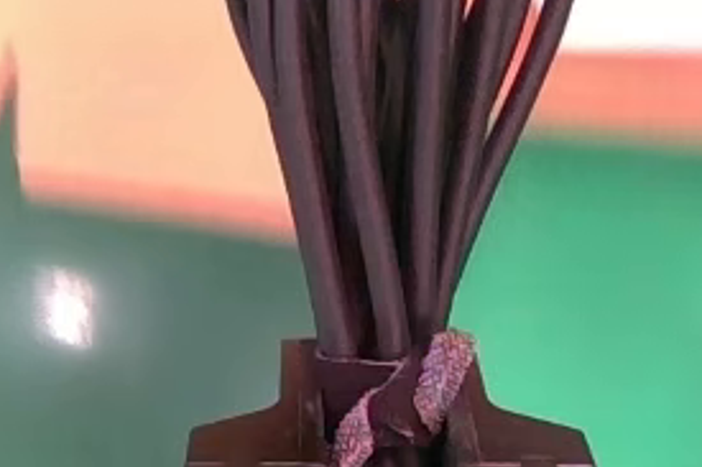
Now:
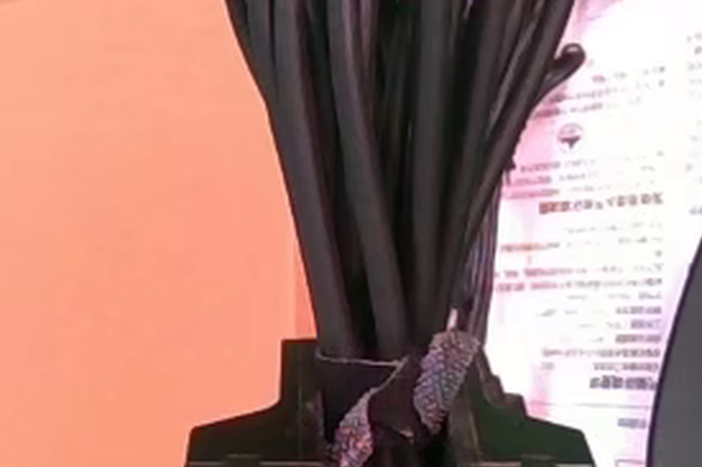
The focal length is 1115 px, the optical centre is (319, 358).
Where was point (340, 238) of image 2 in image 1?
on the gripper
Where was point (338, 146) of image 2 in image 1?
on the gripper
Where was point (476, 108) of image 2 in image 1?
moved
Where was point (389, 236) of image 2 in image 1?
moved
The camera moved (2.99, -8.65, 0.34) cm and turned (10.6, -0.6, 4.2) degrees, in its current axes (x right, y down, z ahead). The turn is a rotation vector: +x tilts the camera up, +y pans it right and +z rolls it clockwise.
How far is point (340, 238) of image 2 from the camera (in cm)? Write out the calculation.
Match in image 1: it moves with the camera, so can't triangulate
Depth ≈ 15.0 cm
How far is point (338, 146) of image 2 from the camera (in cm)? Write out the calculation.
Match in image 1: it moves with the camera, so can't triangulate
Depth ≈ 14.8 cm
